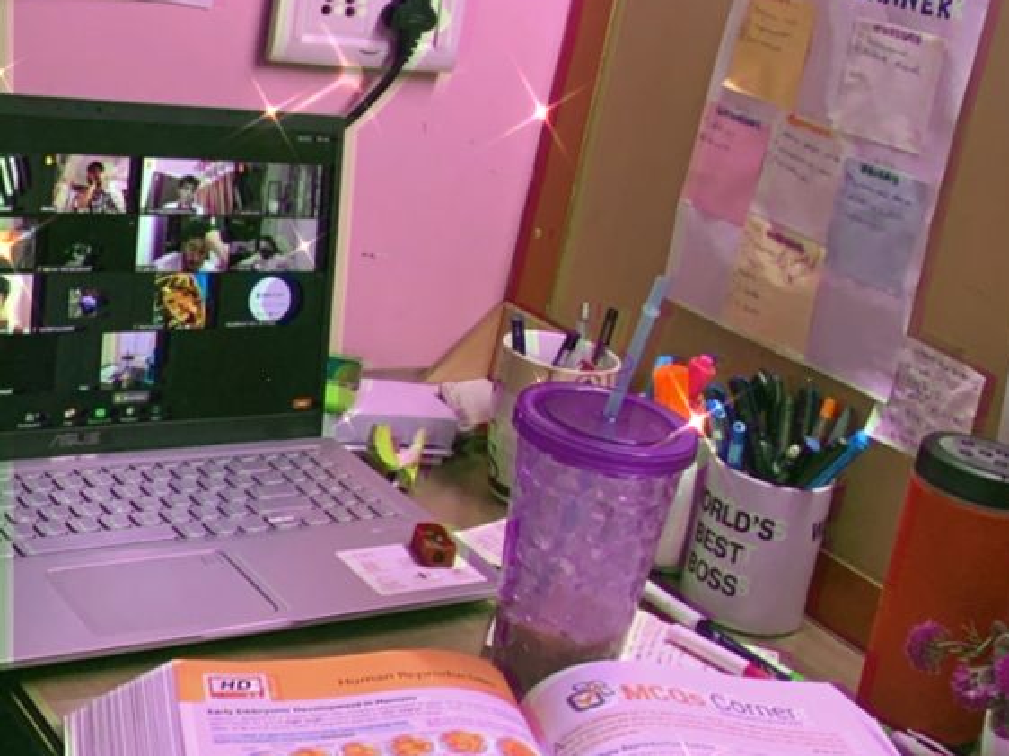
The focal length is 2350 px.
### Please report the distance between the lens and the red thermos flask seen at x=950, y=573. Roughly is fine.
Maybe 126 cm.

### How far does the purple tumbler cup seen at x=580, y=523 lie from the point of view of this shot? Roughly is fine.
The camera is 122 cm from the purple tumbler cup seen at x=580, y=523.

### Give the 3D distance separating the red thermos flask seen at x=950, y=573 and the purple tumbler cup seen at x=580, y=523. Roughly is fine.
Just about 20 cm.

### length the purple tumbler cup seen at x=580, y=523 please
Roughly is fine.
About 16 cm, I think.

